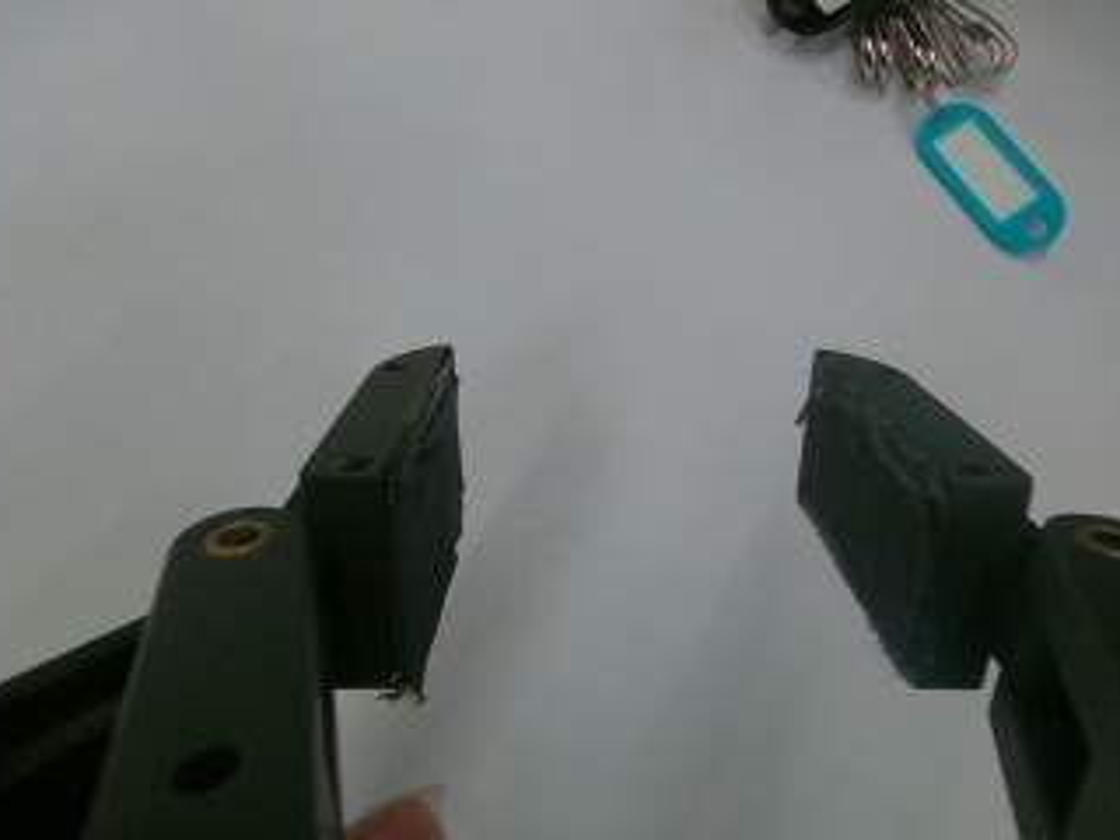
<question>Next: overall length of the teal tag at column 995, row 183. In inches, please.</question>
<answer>~2 inches</answer>
